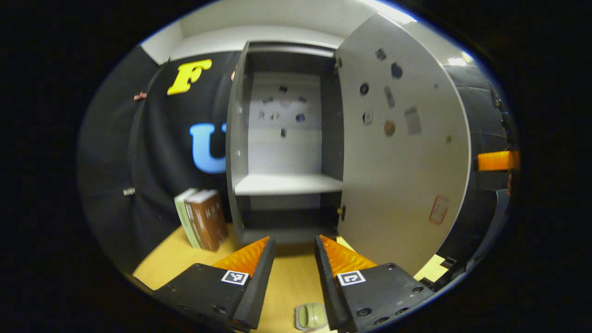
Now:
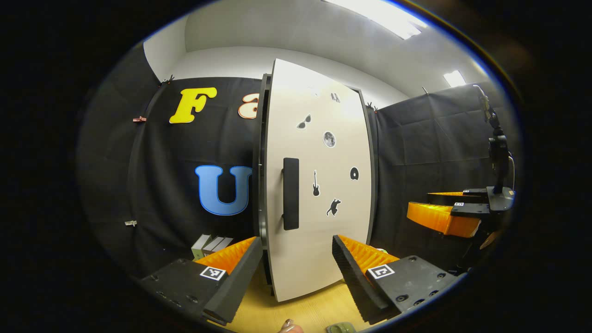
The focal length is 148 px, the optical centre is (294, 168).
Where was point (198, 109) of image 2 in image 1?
[193, 79]
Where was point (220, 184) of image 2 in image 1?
[212, 142]
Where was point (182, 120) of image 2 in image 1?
[179, 91]
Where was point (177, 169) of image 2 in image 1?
[174, 134]
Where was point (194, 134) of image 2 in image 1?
[190, 100]
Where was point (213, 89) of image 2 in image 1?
[209, 61]
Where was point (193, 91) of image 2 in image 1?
[189, 65]
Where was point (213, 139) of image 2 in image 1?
[207, 103]
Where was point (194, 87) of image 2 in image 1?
[191, 62]
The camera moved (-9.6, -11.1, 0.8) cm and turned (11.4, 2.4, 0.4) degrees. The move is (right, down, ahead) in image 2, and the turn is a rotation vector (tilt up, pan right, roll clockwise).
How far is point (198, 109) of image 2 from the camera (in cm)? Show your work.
In image 1: (193, 79)
Lens distortion: too large to triangulate
Depth by eye ≈ 72.2 cm
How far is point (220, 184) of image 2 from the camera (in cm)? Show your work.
In image 1: (212, 142)
Lens distortion: too large to triangulate
Depth by eye ≈ 73.8 cm
